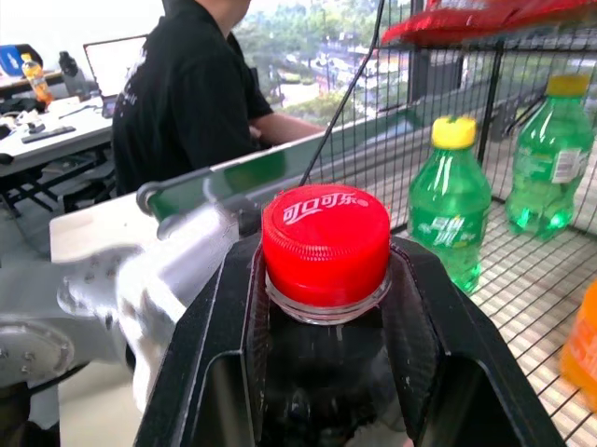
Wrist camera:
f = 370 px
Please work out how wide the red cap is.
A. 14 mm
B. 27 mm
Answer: B
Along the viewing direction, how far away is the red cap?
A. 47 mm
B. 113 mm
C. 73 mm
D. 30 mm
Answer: C
